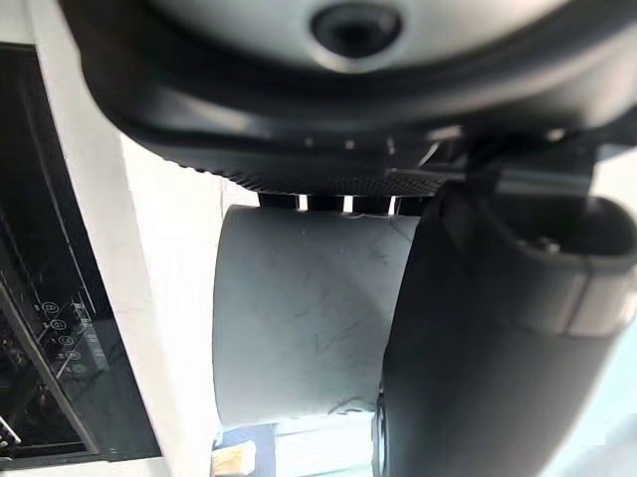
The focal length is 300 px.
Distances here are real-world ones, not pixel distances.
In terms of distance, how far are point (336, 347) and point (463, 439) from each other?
1.53 inches

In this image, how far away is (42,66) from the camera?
170mm

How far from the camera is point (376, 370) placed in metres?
0.086

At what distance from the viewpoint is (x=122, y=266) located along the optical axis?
0.858 feet

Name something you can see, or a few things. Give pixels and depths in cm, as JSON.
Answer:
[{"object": "cup", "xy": [310, 318], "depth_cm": 8.5}]

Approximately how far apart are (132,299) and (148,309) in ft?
0.108

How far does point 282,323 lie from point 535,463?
62 millimetres

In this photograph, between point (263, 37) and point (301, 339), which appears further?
point (301, 339)

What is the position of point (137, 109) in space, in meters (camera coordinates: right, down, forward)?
(-0.033, -0.025, 0.051)

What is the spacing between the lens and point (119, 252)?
25.5 cm

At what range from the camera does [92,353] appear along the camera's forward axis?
13.14 inches

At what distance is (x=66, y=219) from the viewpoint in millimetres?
244

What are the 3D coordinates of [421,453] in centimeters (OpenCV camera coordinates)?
(1.9, 4.2, 6.2)

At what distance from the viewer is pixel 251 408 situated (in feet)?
0.294

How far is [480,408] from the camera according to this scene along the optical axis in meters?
0.050

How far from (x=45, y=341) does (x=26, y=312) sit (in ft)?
0.145

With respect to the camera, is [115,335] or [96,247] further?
[115,335]

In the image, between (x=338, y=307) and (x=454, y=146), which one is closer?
(x=454, y=146)
